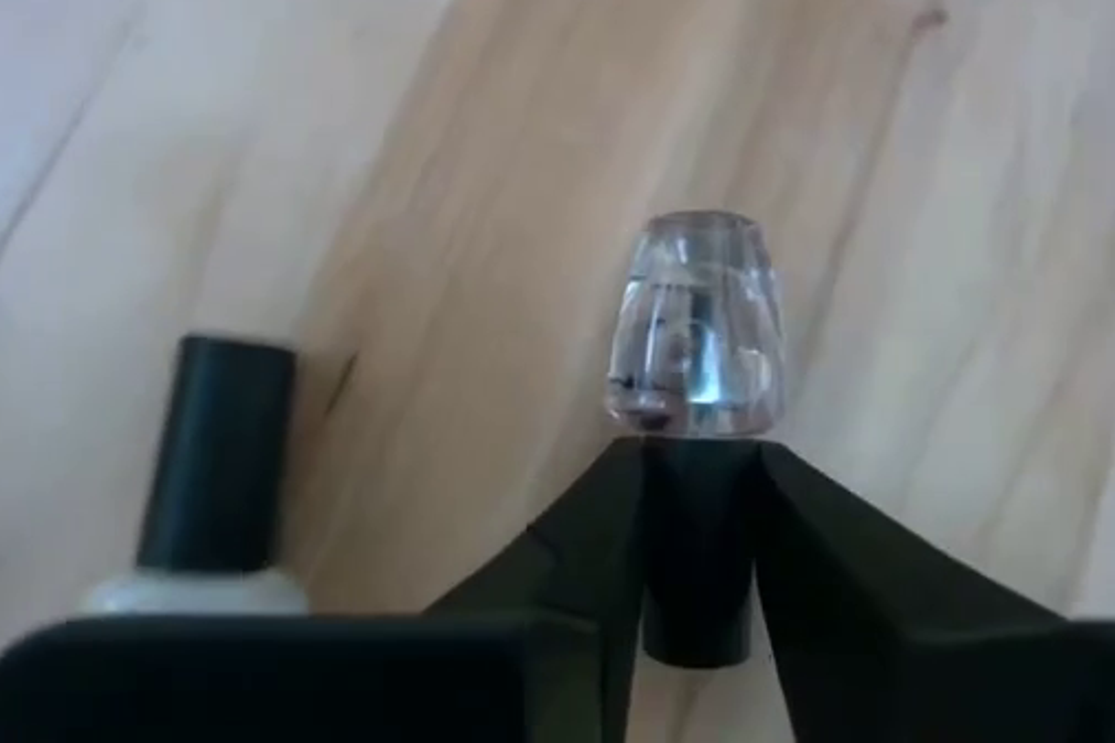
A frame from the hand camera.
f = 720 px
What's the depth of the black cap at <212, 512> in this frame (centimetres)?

8.9 cm

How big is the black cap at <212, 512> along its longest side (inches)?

1.1 in

